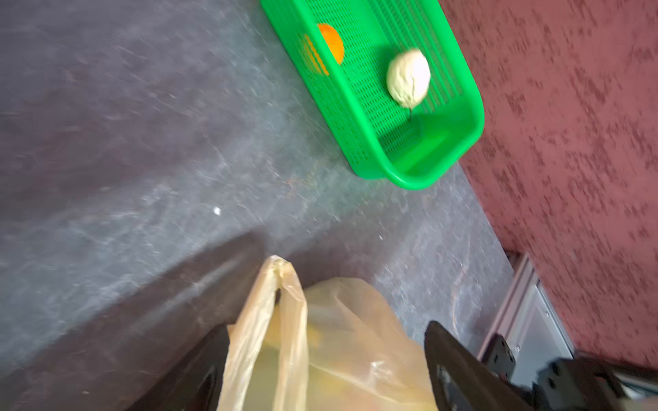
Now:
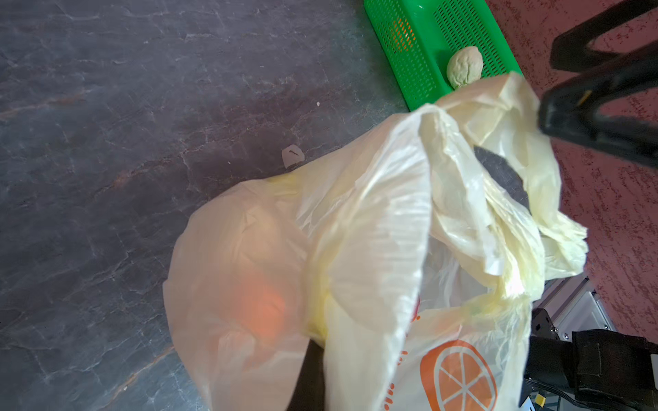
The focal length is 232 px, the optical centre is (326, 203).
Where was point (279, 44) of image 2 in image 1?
[129, 130]
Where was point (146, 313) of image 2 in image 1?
out of view
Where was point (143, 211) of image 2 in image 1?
out of view
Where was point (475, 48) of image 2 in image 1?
[420, 55]
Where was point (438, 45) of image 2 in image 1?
[376, 40]
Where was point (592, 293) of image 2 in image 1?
[537, 283]
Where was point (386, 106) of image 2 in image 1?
[316, 167]
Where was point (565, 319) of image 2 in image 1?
[517, 327]
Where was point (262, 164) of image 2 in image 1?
[146, 359]
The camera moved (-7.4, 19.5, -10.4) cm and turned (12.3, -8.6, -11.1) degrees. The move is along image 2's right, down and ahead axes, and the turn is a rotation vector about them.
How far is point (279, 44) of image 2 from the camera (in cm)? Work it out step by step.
Same point in image 1: (129, 130)
Lens distortion: small, but non-square pixels can throw off triangulation
Depth by eye ≈ 37.8 cm
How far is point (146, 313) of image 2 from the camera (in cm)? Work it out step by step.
Same point in image 1: out of view, so can't triangulate
Depth by eye ≈ 22.1 cm
